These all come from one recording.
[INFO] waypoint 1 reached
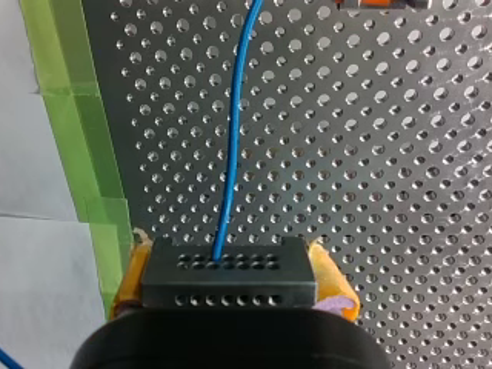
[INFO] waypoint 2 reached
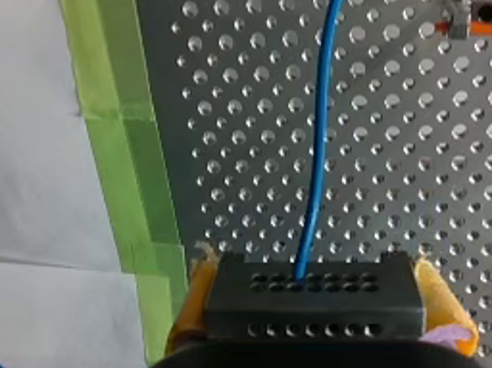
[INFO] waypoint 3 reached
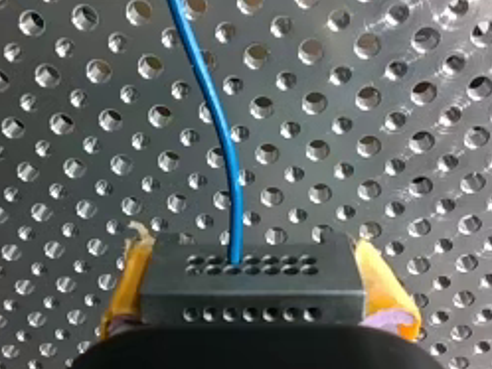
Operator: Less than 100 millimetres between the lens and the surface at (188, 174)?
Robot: no
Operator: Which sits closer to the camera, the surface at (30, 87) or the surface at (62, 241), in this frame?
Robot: the surface at (30, 87)
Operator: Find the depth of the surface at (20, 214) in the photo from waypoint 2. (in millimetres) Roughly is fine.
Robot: about 451 millimetres
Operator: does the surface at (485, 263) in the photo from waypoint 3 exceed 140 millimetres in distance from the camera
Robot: yes
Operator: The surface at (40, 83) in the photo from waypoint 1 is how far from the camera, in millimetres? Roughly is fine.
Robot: about 369 millimetres
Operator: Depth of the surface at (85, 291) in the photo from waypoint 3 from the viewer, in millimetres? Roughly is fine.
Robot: about 280 millimetres
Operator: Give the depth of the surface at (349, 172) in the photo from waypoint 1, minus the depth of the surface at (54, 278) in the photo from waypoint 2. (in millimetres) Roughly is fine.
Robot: -94 millimetres
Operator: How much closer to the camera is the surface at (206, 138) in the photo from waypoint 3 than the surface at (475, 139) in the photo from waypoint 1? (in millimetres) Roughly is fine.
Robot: 113 millimetres
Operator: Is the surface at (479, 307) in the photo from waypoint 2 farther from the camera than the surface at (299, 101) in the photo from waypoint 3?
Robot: yes
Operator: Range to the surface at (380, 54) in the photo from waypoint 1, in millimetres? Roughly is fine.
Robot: about 331 millimetres
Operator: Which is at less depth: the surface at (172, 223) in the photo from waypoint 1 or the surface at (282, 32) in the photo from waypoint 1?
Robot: the surface at (282, 32) in the photo from waypoint 1
